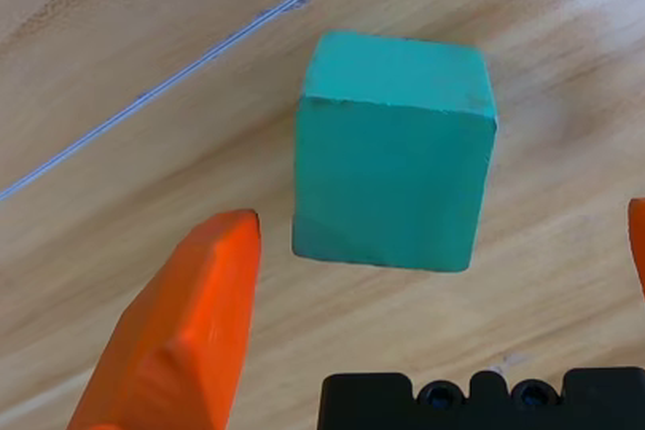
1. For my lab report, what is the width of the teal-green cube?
Around 4.0 centimeters, I'd say.
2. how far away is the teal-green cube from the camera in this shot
It's about 12.7 centimeters away.
